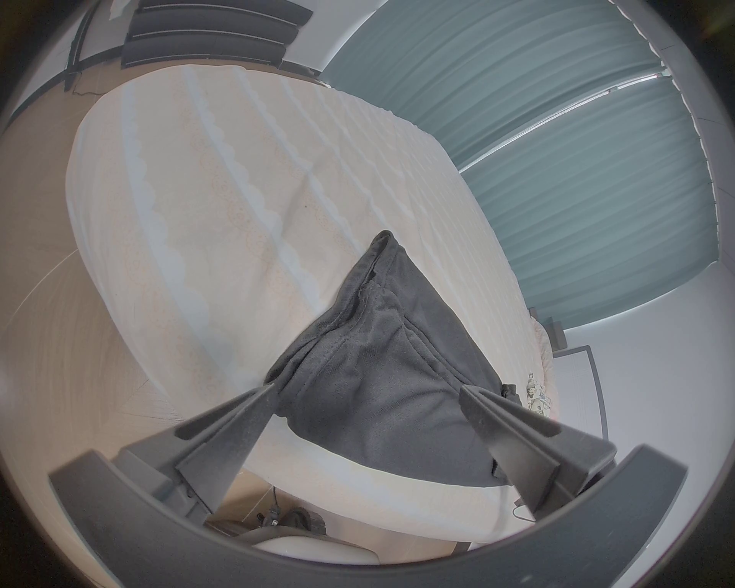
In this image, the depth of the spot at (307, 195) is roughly 181 millimeters.
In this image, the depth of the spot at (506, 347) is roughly 502 millimeters.
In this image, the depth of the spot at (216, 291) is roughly 104 millimeters.
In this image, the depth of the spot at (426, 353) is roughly 203 millimeters.
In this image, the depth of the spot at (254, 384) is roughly 103 millimeters.
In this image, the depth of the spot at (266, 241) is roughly 137 millimeters.
